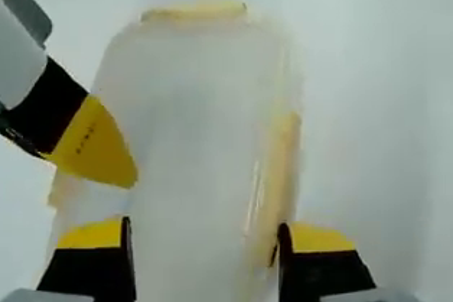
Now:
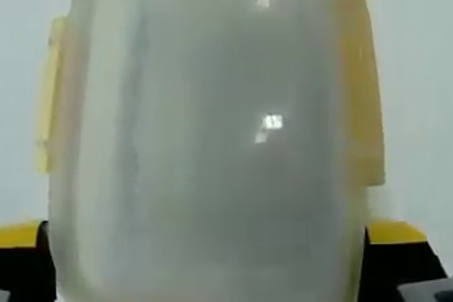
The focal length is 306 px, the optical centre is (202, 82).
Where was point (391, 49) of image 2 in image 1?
out of view
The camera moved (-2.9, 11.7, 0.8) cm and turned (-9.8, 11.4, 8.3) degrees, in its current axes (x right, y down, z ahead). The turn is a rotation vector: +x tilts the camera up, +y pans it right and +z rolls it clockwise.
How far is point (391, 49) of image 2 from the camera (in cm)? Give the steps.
In image 1: out of view, so can't triangulate
Depth by eye ≈ 14.9 cm
